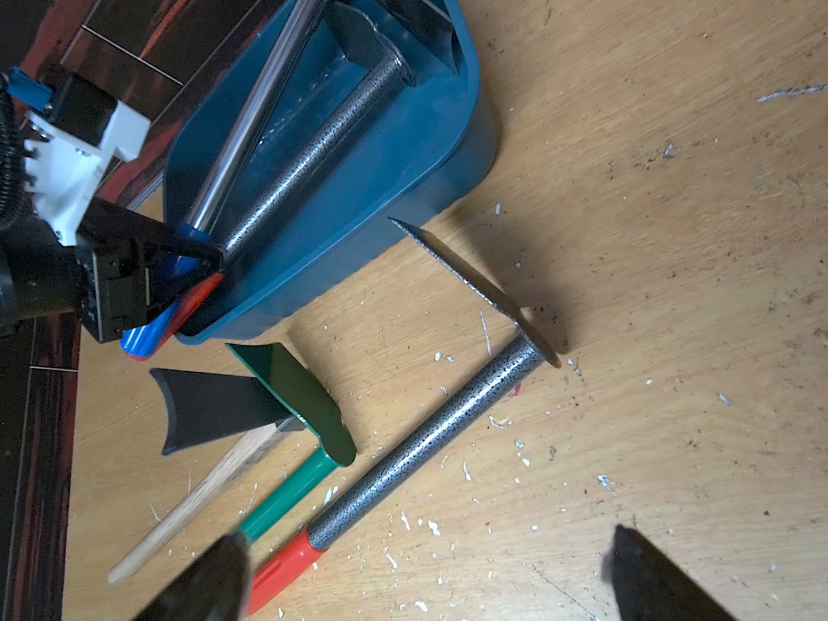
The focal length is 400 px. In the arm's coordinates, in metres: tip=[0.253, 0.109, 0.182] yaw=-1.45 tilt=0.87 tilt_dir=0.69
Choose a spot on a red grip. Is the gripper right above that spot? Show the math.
Red grip: pixel (296, 557)
Where the gripper would land: (580, 480)
Offset right in the picture ≈ -0.213 m
Offset up in the picture ≈ -0.065 m
Picture right, in the arm's axes = (cos(yaw), sin(yaw)) = (cos(-1.45), sin(-1.45)) = (0.121, -0.993)
Picture up, in the arm's axes = (-sin(yaw), cos(yaw)) = (0.993, 0.121)
Move = offset right * picture right + offset up * picture up = -0.213 * (0.121, -0.993) + (-0.065) * (0.993, 0.121) = (-0.090, 0.204) m
New position = tip + move = (0.253, 0.109) + (-0.090, 0.204) = (0.163, 0.313) m
Length of the move = sqrt((-0.090)^2 + 0.204^2) = 0.223 m
Lined up (within 0.02 m)? 0.223 >= 0.02, so no
